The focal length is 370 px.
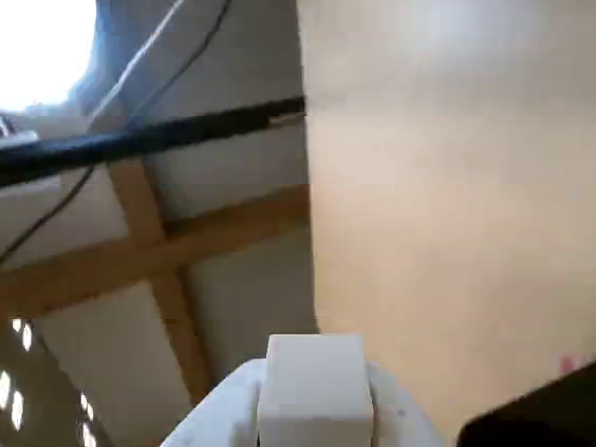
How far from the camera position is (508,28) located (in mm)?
203

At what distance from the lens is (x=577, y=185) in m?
0.197

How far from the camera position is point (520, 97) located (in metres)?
0.208

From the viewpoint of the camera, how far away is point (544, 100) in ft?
0.653

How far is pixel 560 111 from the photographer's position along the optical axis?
0.195 m

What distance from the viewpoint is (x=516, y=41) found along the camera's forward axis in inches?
7.94

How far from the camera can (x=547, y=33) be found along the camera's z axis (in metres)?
0.189

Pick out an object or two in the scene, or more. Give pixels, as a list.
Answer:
- white block (312,399)
